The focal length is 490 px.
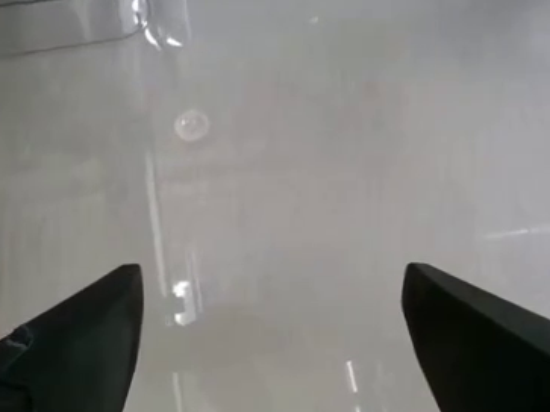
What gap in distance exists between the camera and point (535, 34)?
1.422 feet

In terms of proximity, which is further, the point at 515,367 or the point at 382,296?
the point at 382,296

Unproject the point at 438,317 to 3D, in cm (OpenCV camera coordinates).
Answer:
(3.0, 2.1, 9.5)

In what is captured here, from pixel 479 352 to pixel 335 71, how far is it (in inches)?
13.85

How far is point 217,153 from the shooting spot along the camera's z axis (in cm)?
38.3

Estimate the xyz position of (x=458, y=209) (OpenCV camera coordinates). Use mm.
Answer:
(140, 3, 391)

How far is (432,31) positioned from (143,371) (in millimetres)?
357

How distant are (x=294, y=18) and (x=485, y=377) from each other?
0.382 m

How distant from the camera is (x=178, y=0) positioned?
1.347 ft

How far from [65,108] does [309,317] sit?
24.8 centimetres

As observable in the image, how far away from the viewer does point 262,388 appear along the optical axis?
34.8cm

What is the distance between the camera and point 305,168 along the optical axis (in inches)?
15.24

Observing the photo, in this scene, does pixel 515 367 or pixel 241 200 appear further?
pixel 241 200

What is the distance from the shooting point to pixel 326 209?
0.381 m

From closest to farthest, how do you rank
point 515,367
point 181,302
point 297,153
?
point 515,367 < point 181,302 < point 297,153

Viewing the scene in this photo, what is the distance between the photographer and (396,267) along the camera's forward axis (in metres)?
0.376

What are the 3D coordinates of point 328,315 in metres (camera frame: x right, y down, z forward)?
(0.038, 0.080, 0.363)

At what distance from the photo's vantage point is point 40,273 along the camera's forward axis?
1.146 feet

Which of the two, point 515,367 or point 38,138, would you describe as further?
point 38,138

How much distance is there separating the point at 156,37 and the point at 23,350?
37.8 centimetres

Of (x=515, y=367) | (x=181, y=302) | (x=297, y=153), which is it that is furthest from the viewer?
(x=297, y=153)

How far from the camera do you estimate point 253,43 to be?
40.8cm

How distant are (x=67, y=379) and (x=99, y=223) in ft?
1.031
